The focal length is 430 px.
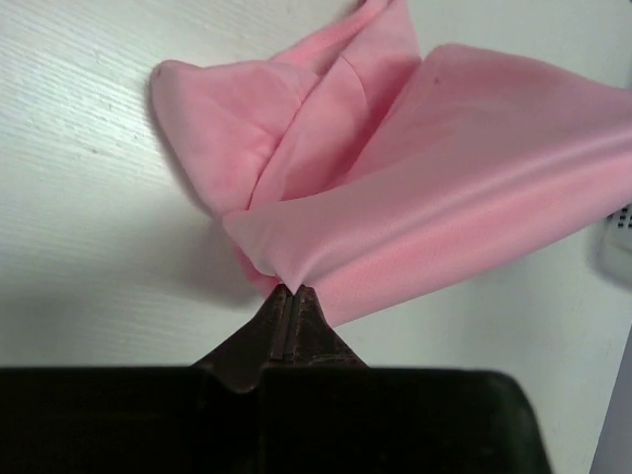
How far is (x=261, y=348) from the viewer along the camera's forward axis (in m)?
0.089

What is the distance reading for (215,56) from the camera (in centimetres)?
29.1

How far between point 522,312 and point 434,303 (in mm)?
155

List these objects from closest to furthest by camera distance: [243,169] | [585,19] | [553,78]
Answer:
[553,78] < [243,169] < [585,19]

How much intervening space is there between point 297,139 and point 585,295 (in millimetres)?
502

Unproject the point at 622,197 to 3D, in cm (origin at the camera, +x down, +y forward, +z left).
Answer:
(-1.8, 19.7, -14.1)

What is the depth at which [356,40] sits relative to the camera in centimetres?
32.6

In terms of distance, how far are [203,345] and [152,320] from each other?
4.3cm

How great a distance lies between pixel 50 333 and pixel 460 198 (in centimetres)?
24.9

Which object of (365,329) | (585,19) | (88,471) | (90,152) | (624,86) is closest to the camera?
(88,471)

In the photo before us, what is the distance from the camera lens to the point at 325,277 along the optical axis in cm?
15.7

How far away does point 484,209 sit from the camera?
0.177 meters

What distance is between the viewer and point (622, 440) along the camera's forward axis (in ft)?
2.275

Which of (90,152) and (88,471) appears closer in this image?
(88,471)

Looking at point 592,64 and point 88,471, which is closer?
point 88,471

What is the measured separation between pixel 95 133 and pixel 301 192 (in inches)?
5.35

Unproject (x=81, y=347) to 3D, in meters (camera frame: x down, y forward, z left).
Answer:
(0.071, 0.268, 0.150)

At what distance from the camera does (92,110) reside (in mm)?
257

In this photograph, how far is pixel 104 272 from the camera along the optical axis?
0.270 metres

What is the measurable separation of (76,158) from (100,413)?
264 millimetres

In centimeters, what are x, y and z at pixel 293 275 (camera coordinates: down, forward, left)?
(1.3, 14.4, 0.8)

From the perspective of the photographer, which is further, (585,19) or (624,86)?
(624,86)

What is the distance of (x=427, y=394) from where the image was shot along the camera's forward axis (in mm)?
33
